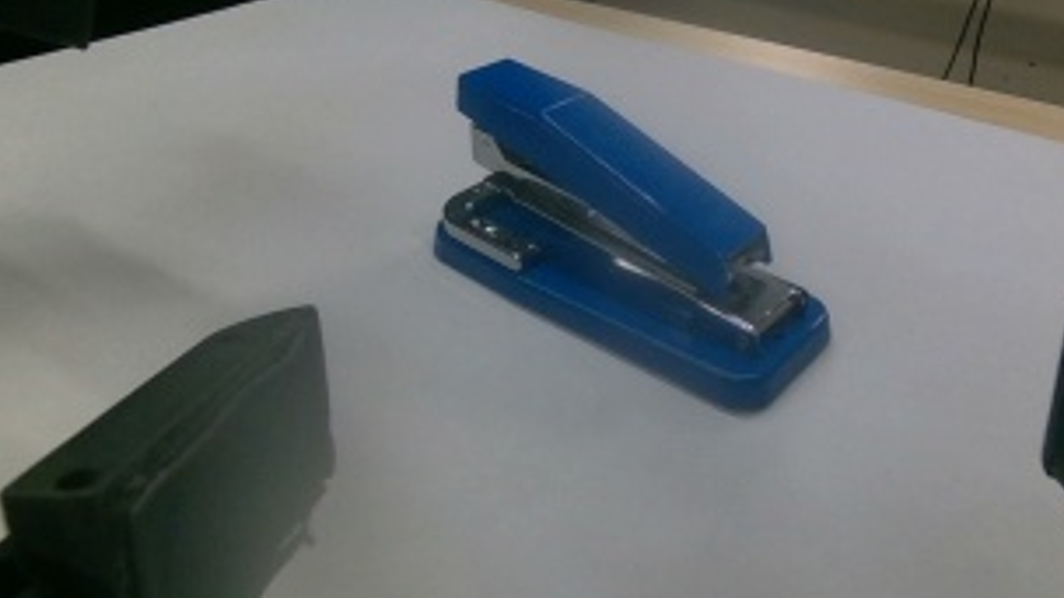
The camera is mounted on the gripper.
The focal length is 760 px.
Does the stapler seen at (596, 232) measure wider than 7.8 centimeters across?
No
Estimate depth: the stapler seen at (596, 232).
9.1 inches
